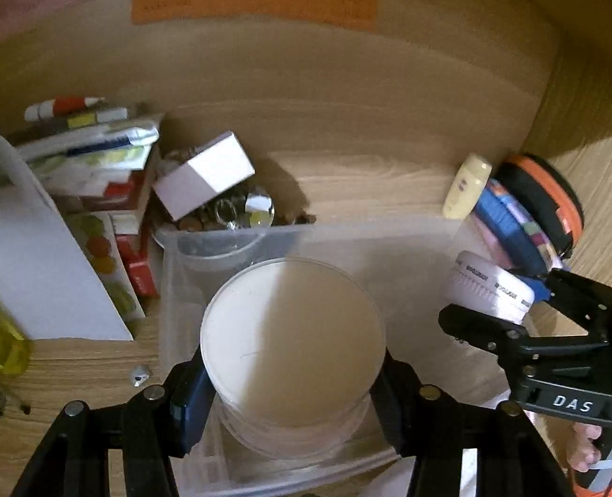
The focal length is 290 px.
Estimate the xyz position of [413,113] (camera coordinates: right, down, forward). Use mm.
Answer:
(122, -153, 284)

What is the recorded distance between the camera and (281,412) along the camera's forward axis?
63 millimetres

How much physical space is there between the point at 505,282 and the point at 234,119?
0.240 meters

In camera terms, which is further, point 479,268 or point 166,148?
point 166,148

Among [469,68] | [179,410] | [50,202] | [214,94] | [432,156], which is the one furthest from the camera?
[432,156]

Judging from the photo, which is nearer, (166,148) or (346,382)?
(346,382)

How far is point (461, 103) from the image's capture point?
28.7cm

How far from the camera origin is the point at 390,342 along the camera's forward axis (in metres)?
0.228

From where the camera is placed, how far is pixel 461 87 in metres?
0.270

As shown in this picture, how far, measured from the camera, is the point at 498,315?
13.4 cm

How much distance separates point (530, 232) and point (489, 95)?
0.608 ft

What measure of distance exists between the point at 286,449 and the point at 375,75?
0.295 metres

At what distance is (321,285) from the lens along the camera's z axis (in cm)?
8.8

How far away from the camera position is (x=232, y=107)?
0.223 m

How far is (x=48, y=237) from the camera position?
101mm

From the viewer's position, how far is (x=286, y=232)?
19.6cm

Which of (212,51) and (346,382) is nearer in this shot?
(346,382)

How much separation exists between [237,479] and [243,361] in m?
0.134

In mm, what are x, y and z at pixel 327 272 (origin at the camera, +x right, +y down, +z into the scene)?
(7, 8, 91)

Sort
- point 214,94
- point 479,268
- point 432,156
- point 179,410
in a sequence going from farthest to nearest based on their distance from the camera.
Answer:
point 432,156 → point 214,94 → point 479,268 → point 179,410

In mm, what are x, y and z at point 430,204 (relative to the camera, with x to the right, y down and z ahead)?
(182, -66, 390)

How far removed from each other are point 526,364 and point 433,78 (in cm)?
28.8

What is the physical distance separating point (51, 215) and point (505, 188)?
0.478m
